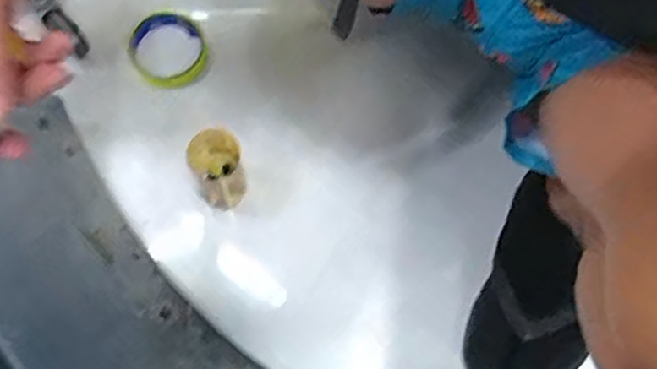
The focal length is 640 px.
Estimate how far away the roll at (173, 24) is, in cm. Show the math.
Edge pixels: (127, 51), (209, 51)
True span ~ 9.1 cm
Span in the image = 209 - 127 = 82 px
Depth = focal length * true span / span in the image = 640 * 9.1 / 82 = 71.0 cm
